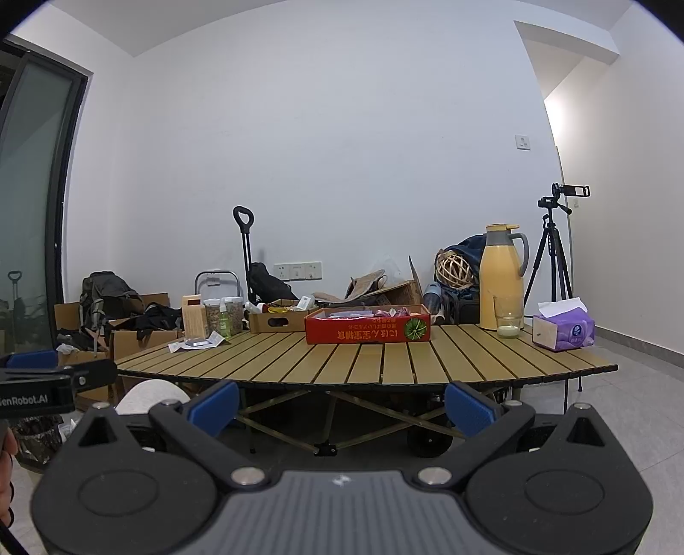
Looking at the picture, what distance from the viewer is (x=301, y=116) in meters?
1.517

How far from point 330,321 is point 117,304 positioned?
56.65 inches

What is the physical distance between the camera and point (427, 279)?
152.3 cm

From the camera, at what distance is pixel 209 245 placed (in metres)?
1.659

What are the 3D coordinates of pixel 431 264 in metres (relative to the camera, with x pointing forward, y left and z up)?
(1.512, -0.435, 0.214)

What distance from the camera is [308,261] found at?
5.248 ft

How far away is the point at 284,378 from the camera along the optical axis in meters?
0.555

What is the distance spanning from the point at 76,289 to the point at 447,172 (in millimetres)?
2281

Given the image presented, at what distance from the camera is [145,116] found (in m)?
1.631

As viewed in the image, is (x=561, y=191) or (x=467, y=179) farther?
(x=467, y=179)

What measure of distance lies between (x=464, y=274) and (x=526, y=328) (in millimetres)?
548

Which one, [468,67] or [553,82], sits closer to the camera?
[468,67]

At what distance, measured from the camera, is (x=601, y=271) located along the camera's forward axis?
2057mm

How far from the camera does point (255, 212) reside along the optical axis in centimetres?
160.9

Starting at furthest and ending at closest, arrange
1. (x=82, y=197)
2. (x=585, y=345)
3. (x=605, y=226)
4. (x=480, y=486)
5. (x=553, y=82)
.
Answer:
(x=553, y=82)
(x=605, y=226)
(x=82, y=197)
(x=585, y=345)
(x=480, y=486)

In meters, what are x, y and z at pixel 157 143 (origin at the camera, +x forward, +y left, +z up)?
(1.639, 1.238, 1.098)

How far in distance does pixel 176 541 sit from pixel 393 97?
73.24 inches

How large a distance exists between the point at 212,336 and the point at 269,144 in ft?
3.832

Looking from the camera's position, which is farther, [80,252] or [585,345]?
[80,252]

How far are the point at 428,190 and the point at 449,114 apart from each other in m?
0.480

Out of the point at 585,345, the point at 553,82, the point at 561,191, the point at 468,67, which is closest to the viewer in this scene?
the point at 585,345

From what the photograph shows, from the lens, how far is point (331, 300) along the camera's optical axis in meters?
1.179

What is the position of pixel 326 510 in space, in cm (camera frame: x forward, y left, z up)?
(4.7, 0.3, -3.5)
